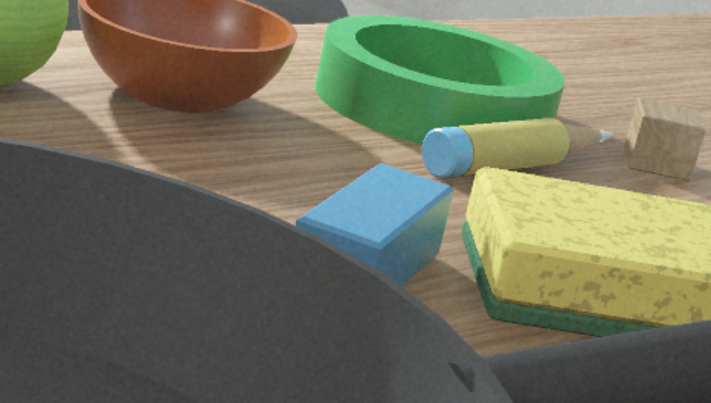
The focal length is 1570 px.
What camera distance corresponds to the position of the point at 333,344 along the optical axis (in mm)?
367

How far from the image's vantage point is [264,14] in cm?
62.0

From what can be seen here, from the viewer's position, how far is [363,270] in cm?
37.0

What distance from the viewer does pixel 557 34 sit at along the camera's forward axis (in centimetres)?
82.3

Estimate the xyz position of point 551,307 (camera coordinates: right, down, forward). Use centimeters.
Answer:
(5.8, 3.1, 46.9)

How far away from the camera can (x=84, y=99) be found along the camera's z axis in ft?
1.897

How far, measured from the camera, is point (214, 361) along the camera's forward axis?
0.381 m

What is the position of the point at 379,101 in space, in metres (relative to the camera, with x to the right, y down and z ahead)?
(0.009, -0.039, 0.610)

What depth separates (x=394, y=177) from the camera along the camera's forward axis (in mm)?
493

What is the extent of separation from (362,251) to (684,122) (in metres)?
0.230

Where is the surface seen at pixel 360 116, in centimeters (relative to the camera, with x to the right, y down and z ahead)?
(0.2, -3.3, 61.7)

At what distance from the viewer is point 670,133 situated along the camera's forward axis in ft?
2.059

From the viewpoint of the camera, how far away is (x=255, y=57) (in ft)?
1.859
